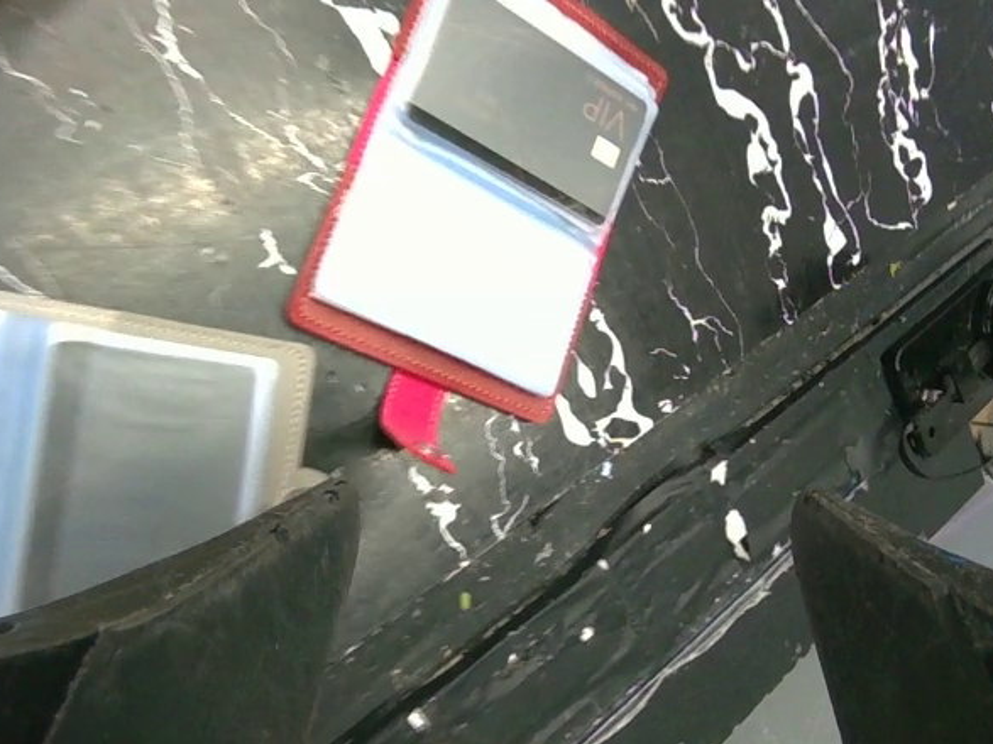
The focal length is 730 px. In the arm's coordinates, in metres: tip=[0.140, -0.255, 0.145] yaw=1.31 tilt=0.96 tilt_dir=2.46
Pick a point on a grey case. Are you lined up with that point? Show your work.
Grey case: at (83, 457)
Where the gripper would land, going straight down: (386, 450)
Gap right in the picture ≈ -0.092 m
Gap up in the picture ≈ 0.002 m
Picture right, in the arm's axes = (cos(yaw), sin(yaw)) = (cos(1.31), sin(1.31)) = (0.258, 0.966)
Picture up, in the arm's axes = (-sin(yaw), cos(yaw)) = (-0.966, 0.258)
Move = gap right · picture right + gap up · picture up = -0.092 · (0.258, 0.966) + 0.002 · (-0.966, 0.258) = (-0.026, -0.088) m
Goal = tip + move = (0.140, -0.255) + (-0.026, -0.088) = (0.114, -0.343) m
Length of the move = √((-0.026)² + (-0.088)²) = 0.092 m
Lined up (within 0.02 m)? 0.092 ≥ 0.02, so no
